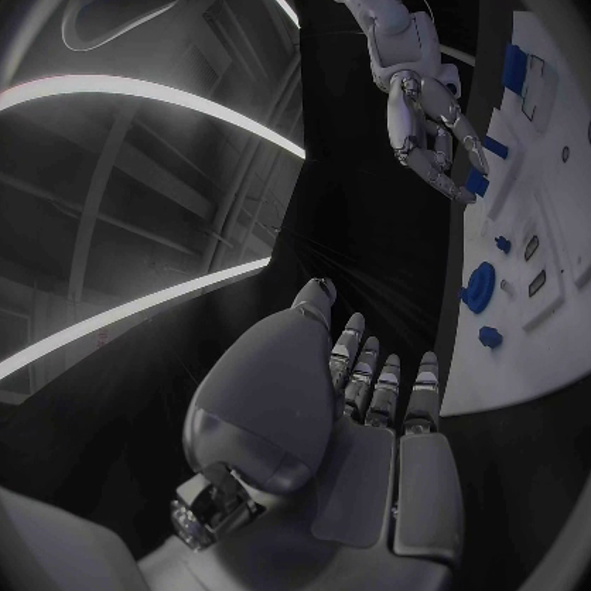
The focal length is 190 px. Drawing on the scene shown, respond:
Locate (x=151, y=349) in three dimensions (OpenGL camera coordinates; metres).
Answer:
(-0.542, -0.165, -0.606)

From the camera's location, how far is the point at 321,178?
45.23 inches

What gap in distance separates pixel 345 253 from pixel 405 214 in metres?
0.350

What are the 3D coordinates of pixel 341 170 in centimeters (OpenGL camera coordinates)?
(27.3, 59.6, -104.9)

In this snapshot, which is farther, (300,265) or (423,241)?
(300,265)

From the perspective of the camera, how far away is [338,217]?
41.77 inches

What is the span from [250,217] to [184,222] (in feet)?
3.453

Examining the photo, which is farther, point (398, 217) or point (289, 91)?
point (289, 91)

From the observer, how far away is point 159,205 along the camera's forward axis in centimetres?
172.3

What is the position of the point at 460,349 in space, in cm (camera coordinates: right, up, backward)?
(19.6, -5.2, -17.9)

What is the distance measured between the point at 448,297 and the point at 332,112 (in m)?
1.090

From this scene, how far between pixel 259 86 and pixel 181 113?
4.158 ft

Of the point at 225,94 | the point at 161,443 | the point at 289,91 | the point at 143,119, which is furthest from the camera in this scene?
the point at 289,91

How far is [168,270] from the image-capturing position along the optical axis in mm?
2144

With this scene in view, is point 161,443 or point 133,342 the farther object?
point 133,342

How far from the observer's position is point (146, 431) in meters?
0.407

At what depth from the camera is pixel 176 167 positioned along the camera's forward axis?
1.751 metres

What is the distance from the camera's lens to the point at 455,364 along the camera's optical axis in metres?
0.178

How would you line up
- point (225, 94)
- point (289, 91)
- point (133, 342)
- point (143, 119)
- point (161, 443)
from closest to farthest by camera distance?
point (161, 443) → point (133, 342) → point (143, 119) → point (225, 94) → point (289, 91)

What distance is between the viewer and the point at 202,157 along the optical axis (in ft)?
6.511

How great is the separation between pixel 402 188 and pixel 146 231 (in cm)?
227.9

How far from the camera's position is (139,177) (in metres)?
1.279

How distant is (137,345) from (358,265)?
104.3cm
